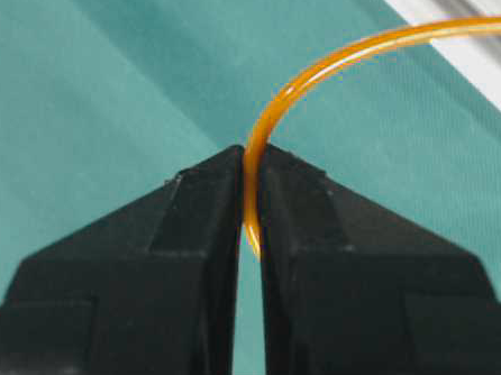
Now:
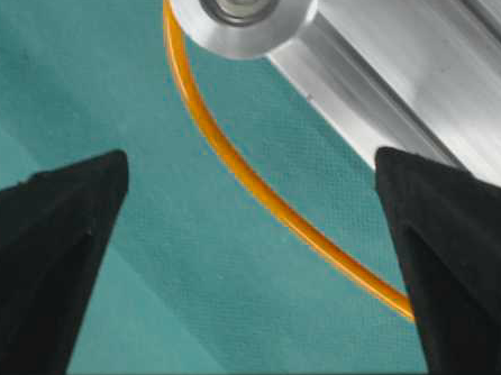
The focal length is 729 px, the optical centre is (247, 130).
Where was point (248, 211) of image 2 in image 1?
[350, 127]
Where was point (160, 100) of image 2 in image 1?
[271, 37]
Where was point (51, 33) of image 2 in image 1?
out of view
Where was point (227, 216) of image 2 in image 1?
[331, 132]
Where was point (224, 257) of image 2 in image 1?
[329, 168]
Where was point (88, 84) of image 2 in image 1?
[209, 28]
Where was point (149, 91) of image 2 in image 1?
[262, 30]
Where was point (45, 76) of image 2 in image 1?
[172, 24]
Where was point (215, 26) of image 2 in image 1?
out of view
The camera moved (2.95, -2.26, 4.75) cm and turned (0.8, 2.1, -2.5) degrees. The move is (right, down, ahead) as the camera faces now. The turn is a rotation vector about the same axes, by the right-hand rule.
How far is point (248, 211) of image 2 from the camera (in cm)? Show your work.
Match in image 1: (350, 127)
Lens distortion: small
With the camera's turn undone = (350, 127) rotated by (-0.8, -2.1, 2.5) degrees = (323, 141)
Parallax in x = 323 - 248 = 75 px
Pixels from centre = 323 - 247 = 76 px
Depth = (focal length × move right - pixels from centre × move ahead) / parallax = (729 × 2.95 - 76 × 4.75) / 75 = (2150.55 - 361) / 75 = 1789.55 / 75 = 23.9 cm
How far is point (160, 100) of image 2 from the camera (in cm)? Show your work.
Match in image 1: (271, 37)
Lens distortion: small
With the camera's turn undone = (271, 37) rotated by (-0.8, -2.1, 2.5) degrees = (248, 48)
Parallax in x = 248 - 160 = 88 px
Pixels from centre = 248 - 247 = 1 px
Depth = (focal length × move right - pixels from centre × move ahead) / parallax = (729 × 2.95 - 1 × 4.75) / 88 = (2150.55 - 4.75) / 88 = 2145.8 / 88 = 24.4 cm
